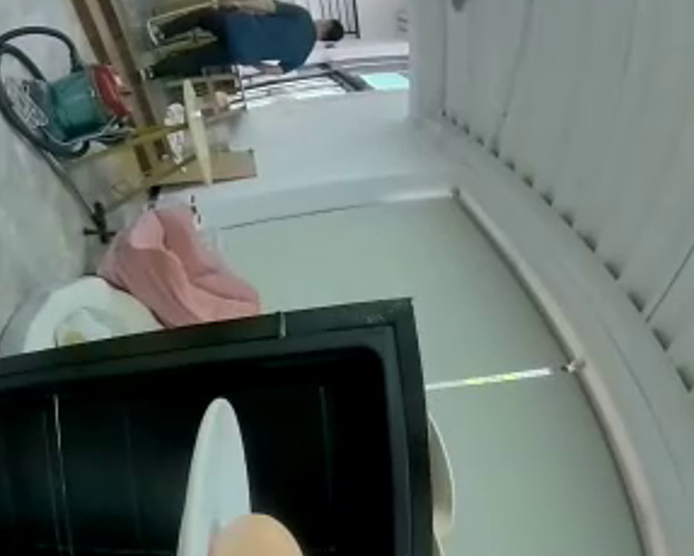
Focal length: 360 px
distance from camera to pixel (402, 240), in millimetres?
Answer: Its depth is about 2735 millimetres.
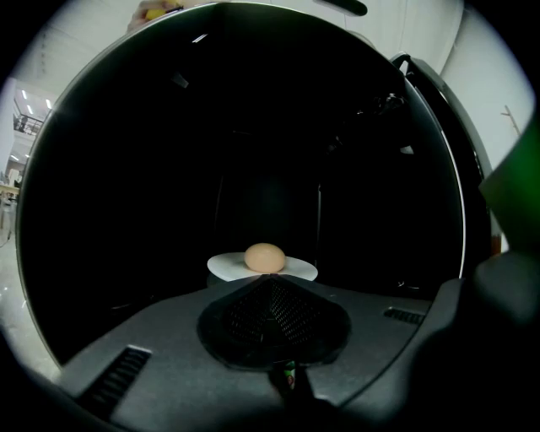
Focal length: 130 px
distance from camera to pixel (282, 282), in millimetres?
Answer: Its depth is about 92 millimetres.
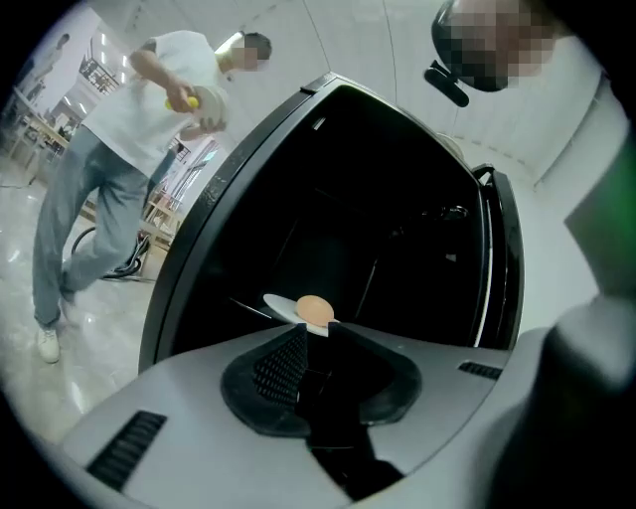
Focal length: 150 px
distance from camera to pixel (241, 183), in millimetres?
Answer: Its depth is about 102 millimetres.
